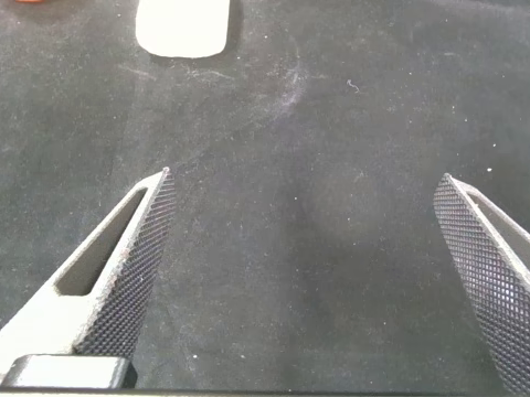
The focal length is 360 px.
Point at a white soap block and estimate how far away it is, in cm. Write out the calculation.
Position in the image: (181, 25)
Endpoints: (136, 29), (226, 29)
Size in the image = 226 - 136 = 90 px
True size ~ 6.6 cm
Distance = focal length * true size / size in the image = 360 * 6.6 / 90 = 26.4 cm
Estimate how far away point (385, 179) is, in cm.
20.6
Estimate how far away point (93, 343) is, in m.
0.08
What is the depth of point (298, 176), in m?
0.21
